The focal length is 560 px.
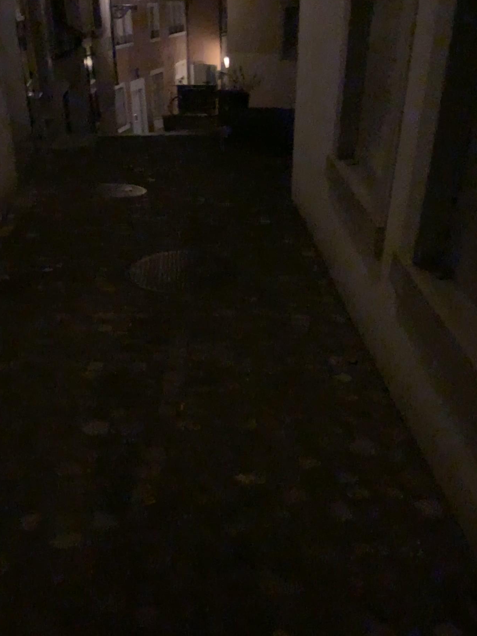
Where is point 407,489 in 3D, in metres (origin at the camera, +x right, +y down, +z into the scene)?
(0.55, 0.56, 1.83)

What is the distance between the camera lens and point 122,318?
298 cm

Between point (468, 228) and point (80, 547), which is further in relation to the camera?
point (468, 228)

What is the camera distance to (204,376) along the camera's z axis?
8.16 feet

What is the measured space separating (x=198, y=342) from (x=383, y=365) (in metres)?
0.90

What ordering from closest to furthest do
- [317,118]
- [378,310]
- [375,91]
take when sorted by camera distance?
[378,310], [375,91], [317,118]

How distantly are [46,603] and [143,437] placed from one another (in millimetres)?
705

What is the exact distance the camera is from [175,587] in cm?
152

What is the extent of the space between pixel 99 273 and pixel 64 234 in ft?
2.89

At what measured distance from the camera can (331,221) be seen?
11.1 feet

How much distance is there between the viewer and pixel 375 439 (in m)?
2.07

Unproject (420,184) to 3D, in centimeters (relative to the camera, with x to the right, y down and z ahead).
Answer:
(62, -46, 191)

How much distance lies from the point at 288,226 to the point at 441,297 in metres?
2.79

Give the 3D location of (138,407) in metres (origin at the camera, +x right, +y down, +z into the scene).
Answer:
(-0.40, 0.36, 2.26)

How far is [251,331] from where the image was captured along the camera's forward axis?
286cm

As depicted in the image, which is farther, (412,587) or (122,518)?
(122,518)

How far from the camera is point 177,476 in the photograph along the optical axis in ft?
6.25

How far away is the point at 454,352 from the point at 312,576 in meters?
0.74

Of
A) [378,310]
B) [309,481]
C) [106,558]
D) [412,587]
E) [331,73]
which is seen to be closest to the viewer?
[412,587]

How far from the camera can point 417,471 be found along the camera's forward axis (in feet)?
6.23

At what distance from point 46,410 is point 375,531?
4.33ft

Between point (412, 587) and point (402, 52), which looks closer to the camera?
point (412, 587)

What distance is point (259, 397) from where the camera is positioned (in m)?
2.33
